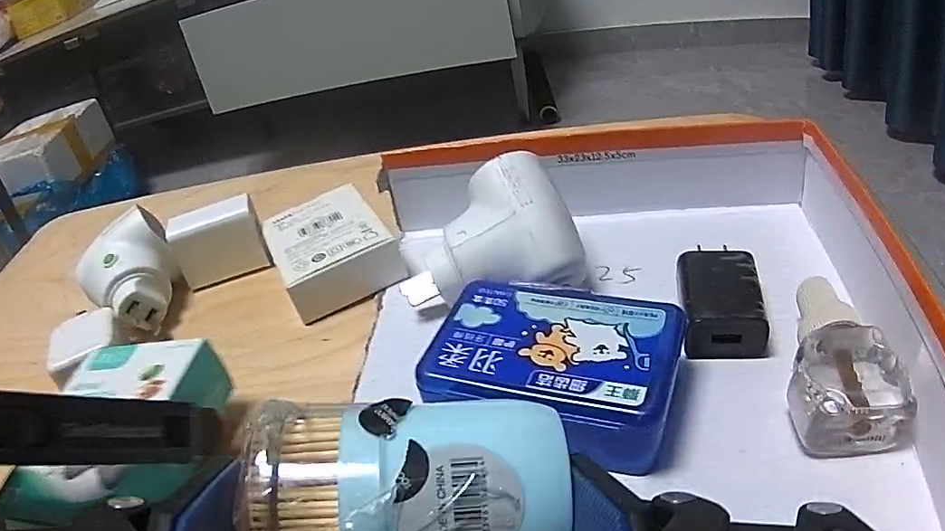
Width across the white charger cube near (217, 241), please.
51 mm
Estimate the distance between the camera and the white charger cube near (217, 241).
366 mm
